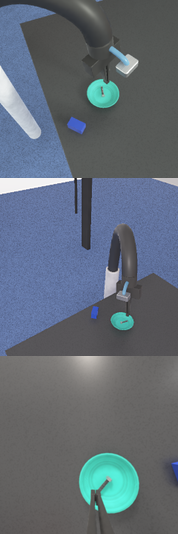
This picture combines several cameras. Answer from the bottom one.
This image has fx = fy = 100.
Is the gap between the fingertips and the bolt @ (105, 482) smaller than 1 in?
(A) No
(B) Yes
(A) No
